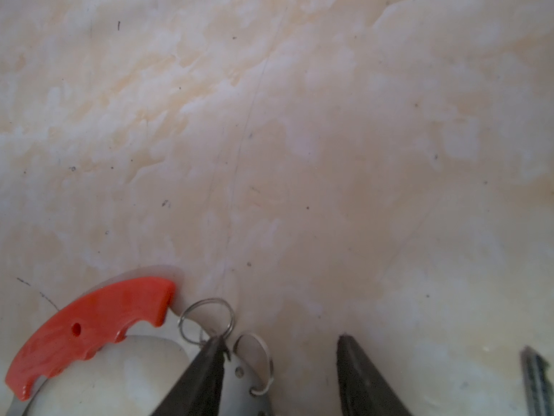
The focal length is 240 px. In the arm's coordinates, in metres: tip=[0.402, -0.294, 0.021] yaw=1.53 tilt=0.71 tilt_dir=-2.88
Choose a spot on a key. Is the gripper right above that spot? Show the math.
Key: at (536, 385)
Where the gripper would land: (284, 345)
Error right in the picture ≈ 0.086 m
Error up in the picture ≈ -0.006 m
Picture right, in the arm's axes = (cos(yaw), sin(yaw)) = (cos(1.53), sin(1.53)) = (0.041, 0.999)
Picture up, in the arm's axes = (-sin(yaw), cos(yaw)) = (-0.999, 0.041)
Move = error right * picture right + error up * picture up = 0.086 * (0.041, 0.999) + (-0.006) * (-0.999, 0.041) = (0.010, 0.086) m
New position = tip + move = (0.402, -0.294) + (0.010, 0.086) = (0.412, -0.208) m
Length of the move = sqrt(0.010^2 + 0.086^2) = 0.087 m
Lined up (within 0.02 m)? 0.087 >= 0.02, so no
